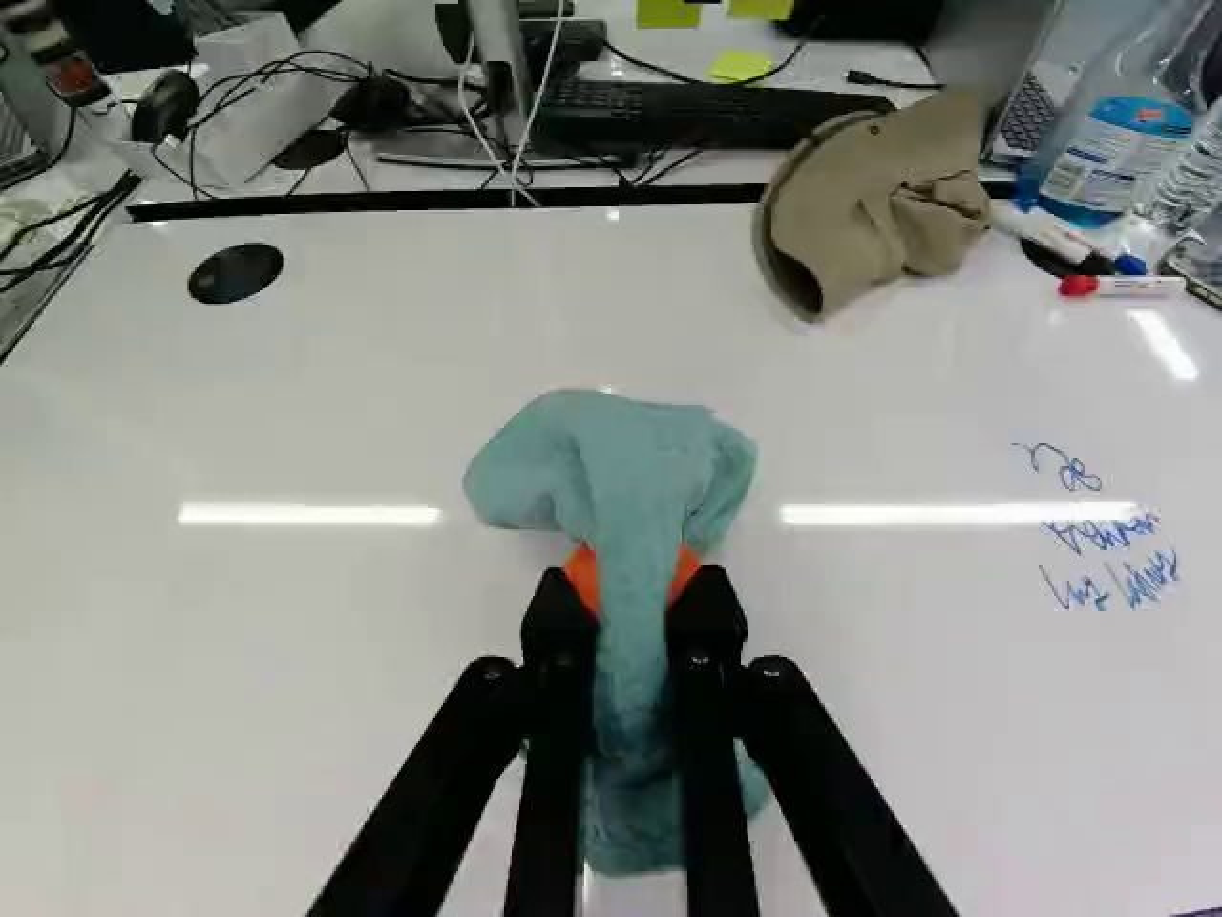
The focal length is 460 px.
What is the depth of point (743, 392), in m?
0.365
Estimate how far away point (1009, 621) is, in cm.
27.8
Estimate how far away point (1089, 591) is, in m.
0.286
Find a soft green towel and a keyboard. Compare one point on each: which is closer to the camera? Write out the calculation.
Soft green towel: pixel (638, 478), depth ~ 14.4 cm
Keyboard: pixel (587, 115), depth ~ 49.7 cm
Compare the depths: 14.4 < 49.7
Closer: soft green towel
